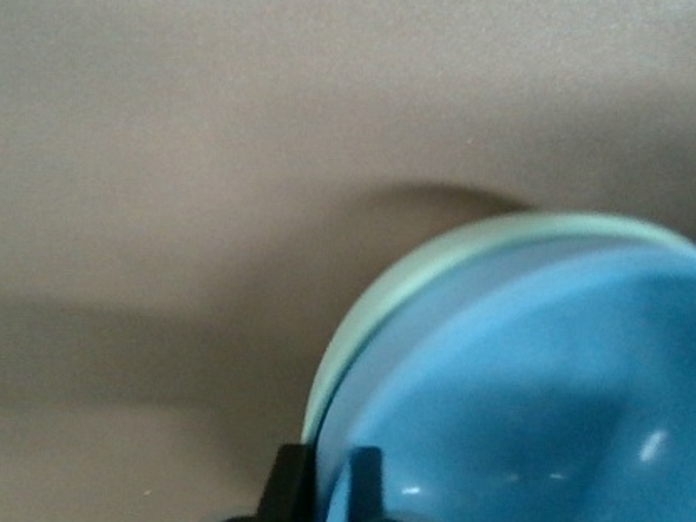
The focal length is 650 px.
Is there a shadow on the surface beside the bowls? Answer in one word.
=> Yes
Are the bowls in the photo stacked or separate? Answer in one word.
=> Stacked
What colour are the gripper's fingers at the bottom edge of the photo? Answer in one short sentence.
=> The gripper's fingers are black.
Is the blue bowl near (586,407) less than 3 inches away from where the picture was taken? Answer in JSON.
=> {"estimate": false}
